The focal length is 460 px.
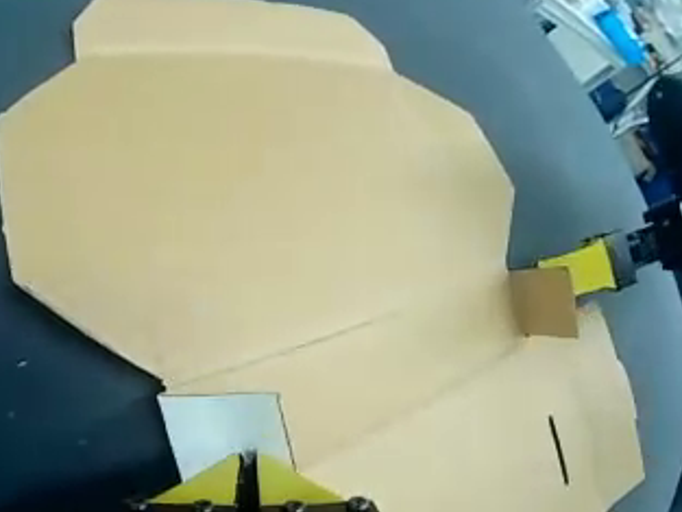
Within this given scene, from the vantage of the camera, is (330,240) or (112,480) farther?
(330,240)

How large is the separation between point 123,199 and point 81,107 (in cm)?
4.5

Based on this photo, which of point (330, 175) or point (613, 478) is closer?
point (330, 175)

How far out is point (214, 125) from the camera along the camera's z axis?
0.180 m

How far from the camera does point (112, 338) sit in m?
0.124

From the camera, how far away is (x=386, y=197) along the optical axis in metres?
0.218

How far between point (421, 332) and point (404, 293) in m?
0.019

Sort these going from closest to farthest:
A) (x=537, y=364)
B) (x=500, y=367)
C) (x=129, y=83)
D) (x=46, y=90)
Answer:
(x=46, y=90) → (x=129, y=83) → (x=500, y=367) → (x=537, y=364)

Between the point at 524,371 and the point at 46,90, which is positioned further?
the point at 524,371

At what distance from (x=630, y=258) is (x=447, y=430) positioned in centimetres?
12.5

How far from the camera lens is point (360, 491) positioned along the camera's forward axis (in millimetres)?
153

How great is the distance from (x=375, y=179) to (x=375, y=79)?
0.080 metres

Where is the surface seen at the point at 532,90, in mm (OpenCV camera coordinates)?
(204, -170, 425)

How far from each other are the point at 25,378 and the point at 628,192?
631 mm

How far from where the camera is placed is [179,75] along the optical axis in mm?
181

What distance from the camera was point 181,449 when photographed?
122mm

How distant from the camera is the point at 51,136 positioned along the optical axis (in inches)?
5.44

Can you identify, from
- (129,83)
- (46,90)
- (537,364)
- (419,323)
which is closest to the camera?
(46,90)

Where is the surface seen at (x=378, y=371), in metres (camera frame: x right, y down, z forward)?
(0.015, 0.045, 0.176)

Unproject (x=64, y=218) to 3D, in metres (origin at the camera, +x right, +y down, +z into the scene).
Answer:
(-0.089, -0.014, 0.130)

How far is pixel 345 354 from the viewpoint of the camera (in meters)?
0.170

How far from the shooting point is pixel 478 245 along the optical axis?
24.6cm

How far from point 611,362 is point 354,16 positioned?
290mm
